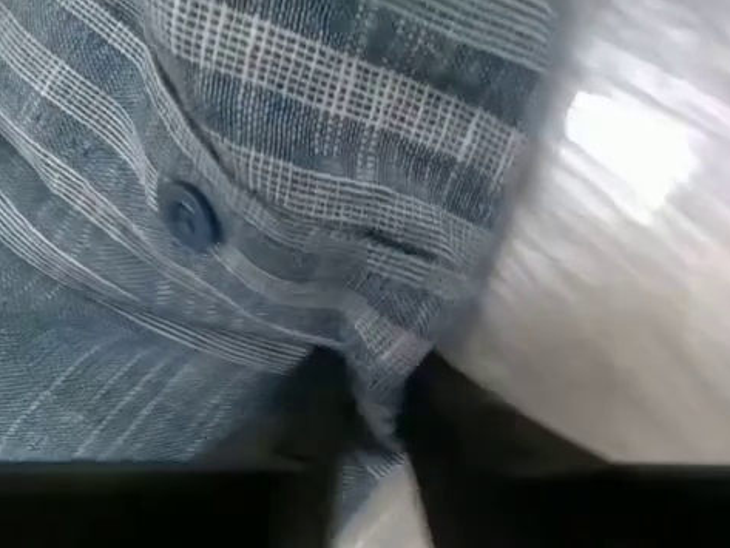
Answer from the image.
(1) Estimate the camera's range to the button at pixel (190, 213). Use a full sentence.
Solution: Along the camera's viewing axis, the button at pixel (190, 213) is 10.1 cm out.
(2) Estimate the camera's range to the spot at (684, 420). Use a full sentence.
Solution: Along the camera's viewing axis, the spot at (684, 420) is 8.3 cm out.
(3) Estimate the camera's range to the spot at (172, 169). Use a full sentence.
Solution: Along the camera's viewing axis, the spot at (172, 169) is 10.0 cm out.
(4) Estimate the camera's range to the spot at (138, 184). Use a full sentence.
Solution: Along the camera's viewing axis, the spot at (138, 184) is 10.6 cm out.
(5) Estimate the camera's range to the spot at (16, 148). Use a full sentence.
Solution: Along the camera's viewing axis, the spot at (16, 148) is 11.7 cm out.
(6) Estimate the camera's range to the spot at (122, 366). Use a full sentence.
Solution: Along the camera's viewing axis, the spot at (122, 366) is 11.4 cm out.
